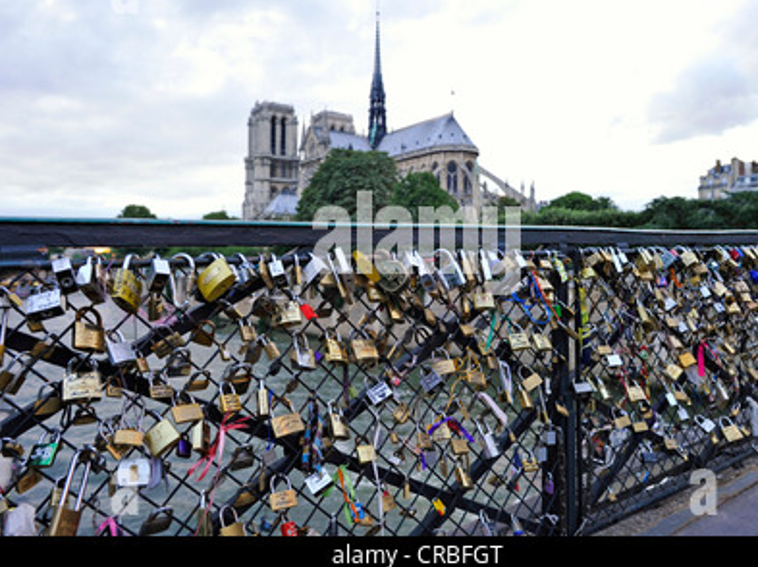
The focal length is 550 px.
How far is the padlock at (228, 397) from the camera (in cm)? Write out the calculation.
Opposite edges: (229, 383), (229, 415)
Real span ≈ 8.8 cm
Span in pixels = 415 − 383 = 32 px
Distance = focal length × real span / span in pixels = 550 × 8.8 / 32 = 151.2 cm
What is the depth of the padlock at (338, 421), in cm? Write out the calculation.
Opposite edges: (331, 402), (340, 440)
Real span ≈ 11.9 cm
Span in pixels = √((340 − 331)² + (440 − 402)²) = 39 px
Distance = focal length × real span / span in pixels = 550 × 11.9 / 39 = 167.8 cm
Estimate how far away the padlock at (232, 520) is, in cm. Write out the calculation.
Opposite edges: (232, 508), (232, 536)
Real span ≈ 7.8 cm
Span in pixels = 536 − 508 = 28 px
Distance = focal length × real span / span in pixels = 550 × 7.8 / 28 = 153.2 cm
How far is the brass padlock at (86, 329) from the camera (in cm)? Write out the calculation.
Opposite edges: (88, 306), (88, 352)
Real span ≈ 10.9 cm
Span in pixels = 352 − 306 = 46 px
Distance = focal length × real span / span in pixels = 550 × 10.9 / 46 = 130.3 cm
